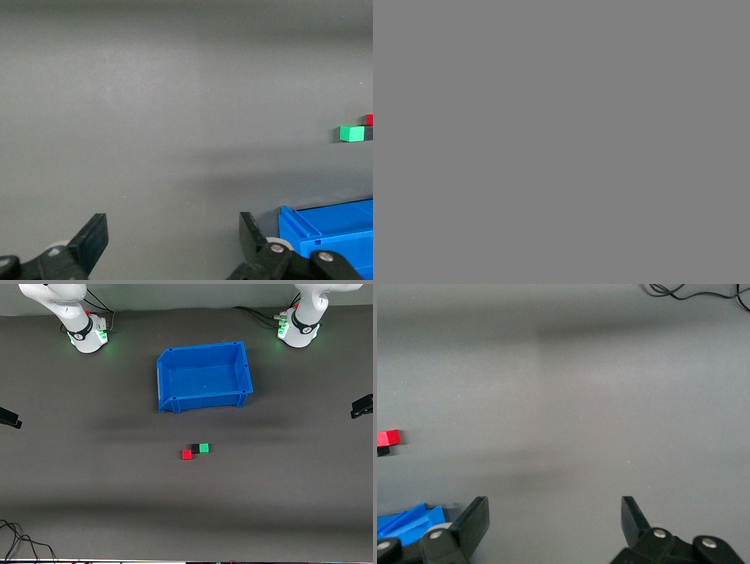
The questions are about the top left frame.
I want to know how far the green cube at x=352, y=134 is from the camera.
53.4 cm
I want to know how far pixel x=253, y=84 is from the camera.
53.5 cm
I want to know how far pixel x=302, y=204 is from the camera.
59.7 cm
